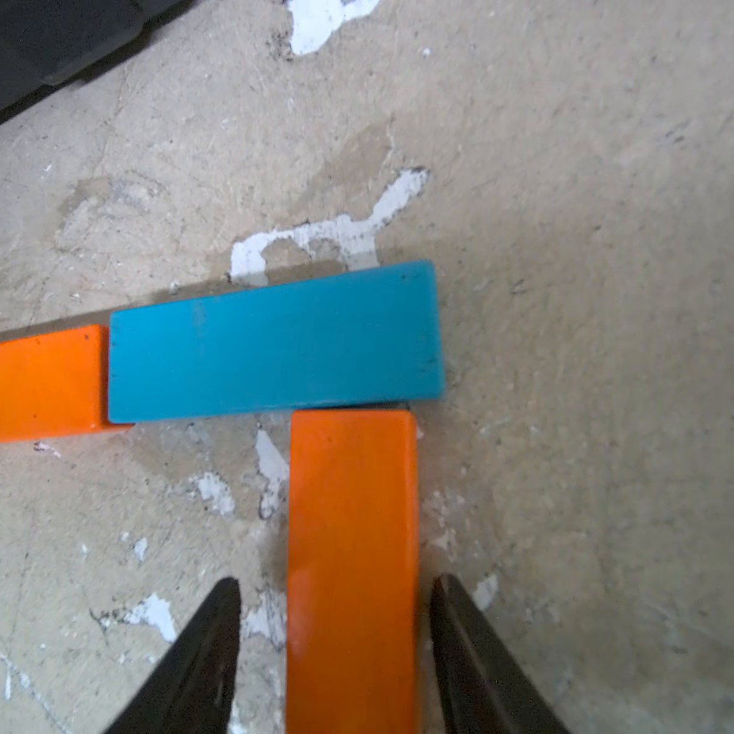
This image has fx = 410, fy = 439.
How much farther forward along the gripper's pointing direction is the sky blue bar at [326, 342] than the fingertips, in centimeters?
2.7 cm

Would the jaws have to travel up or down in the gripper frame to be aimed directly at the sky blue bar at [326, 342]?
up

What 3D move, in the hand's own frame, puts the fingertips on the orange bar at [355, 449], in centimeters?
0.4 cm to the right / 3.1 cm up / 1.2 cm forward

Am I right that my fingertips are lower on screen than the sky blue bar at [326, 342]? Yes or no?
yes

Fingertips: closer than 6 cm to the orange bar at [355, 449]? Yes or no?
yes

